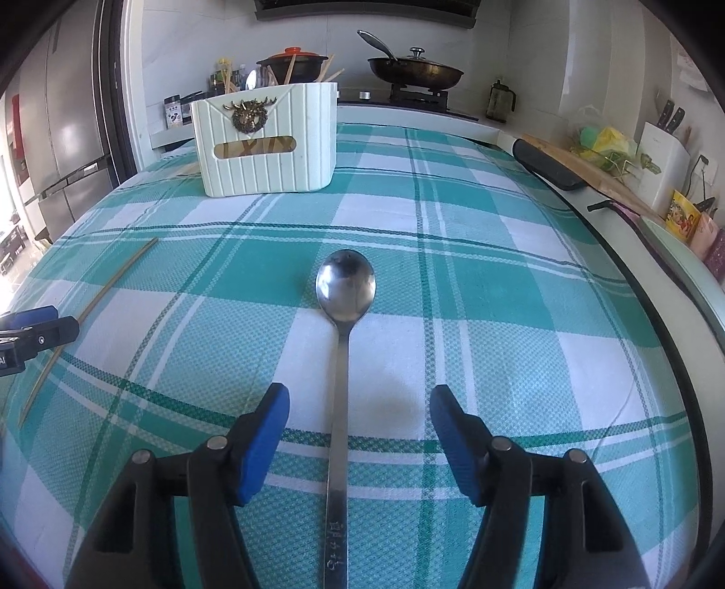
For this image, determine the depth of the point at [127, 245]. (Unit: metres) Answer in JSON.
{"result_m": 0.220}

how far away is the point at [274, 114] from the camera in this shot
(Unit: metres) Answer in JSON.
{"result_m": 0.216}

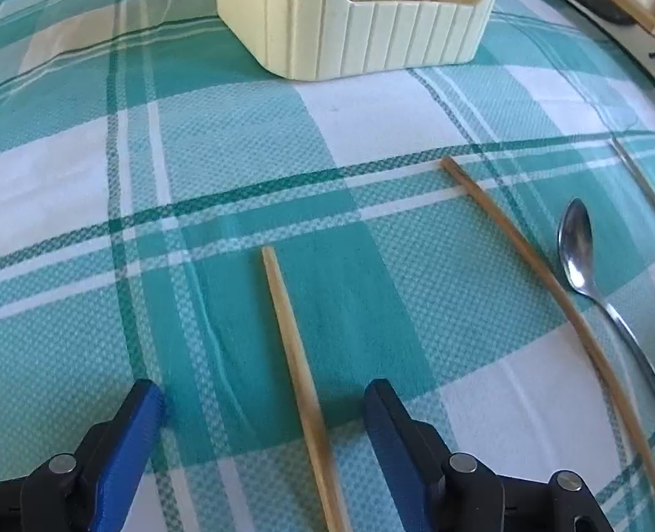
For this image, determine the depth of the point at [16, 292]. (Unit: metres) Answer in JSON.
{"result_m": 0.118}

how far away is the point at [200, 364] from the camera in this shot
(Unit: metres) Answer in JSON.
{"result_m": 0.119}

